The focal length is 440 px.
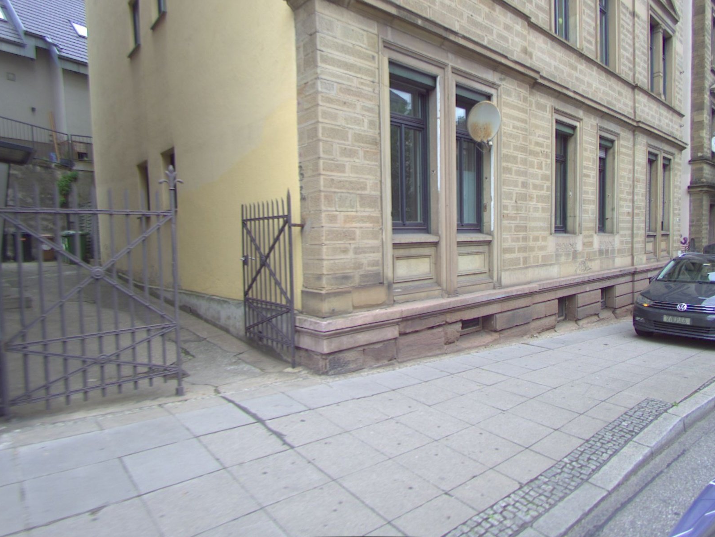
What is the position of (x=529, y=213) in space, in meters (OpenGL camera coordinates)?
(3.04, 0.94, -7.74)

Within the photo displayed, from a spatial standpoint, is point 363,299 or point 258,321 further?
point 258,321

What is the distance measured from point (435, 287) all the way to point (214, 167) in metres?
3.90

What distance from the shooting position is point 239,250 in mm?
6403

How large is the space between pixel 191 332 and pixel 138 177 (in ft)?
16.6

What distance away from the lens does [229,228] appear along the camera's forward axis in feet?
22.2

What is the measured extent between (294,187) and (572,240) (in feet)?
20.8

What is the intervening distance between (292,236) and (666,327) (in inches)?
264

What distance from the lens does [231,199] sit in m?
6.66

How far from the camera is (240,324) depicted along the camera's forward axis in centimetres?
652

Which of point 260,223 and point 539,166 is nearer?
point 260,223

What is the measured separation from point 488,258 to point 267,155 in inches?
147

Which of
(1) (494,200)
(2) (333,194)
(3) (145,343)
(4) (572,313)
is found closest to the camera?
(2) (333,194)

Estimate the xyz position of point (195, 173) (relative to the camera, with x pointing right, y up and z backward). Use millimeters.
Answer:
(-2767, 1554, -7648)

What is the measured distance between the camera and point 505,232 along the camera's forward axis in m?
7.25

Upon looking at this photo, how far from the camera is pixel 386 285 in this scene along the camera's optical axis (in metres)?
5.46

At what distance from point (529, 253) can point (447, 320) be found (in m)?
2.50

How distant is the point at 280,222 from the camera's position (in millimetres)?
5383

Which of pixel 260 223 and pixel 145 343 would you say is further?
pixel 145 343

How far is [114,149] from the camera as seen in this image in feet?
38.0

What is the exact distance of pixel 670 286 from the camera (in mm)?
7948

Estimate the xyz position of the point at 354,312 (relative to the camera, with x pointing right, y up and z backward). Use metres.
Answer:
(-0.04, -0.49, -5.16)

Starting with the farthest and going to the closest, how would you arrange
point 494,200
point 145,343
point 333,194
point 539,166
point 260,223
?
1. point 539,166
2. point 494,200
3. point 145,343
4. point 260,223
5. point 333,194
